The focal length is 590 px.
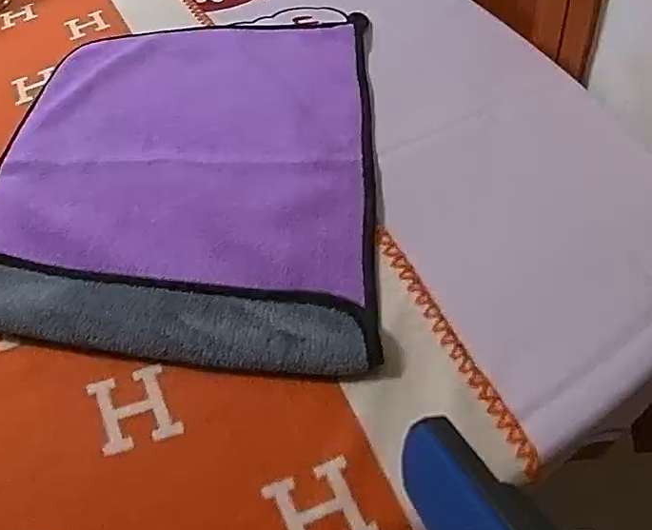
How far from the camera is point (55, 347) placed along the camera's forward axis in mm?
320

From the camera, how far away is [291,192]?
1.269 ft

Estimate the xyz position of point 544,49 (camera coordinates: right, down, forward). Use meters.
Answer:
(0.222, -0.198, 0.509)

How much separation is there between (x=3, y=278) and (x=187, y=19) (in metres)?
0.339

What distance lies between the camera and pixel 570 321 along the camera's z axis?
33.7 centimetres

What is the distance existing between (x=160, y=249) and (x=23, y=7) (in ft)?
1.488

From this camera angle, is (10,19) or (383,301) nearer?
(383,301)

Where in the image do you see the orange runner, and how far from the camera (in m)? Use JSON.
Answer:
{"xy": [63, 453], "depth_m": 0.281}

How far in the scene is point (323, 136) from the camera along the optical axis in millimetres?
421

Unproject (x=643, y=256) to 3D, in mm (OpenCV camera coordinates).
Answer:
(227, -4, 366)

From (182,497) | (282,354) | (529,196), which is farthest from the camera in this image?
(529,196)

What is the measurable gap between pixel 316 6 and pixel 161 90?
0.197m

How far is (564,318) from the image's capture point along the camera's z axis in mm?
338

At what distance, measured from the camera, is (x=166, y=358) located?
1.022ft

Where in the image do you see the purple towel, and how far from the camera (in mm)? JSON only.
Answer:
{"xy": [187, 177], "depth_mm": 396}

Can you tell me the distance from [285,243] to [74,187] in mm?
163

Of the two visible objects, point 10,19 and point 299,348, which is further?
point 10,19

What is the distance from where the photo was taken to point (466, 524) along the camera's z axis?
9.5 centimetres

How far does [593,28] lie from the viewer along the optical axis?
1.462 ft
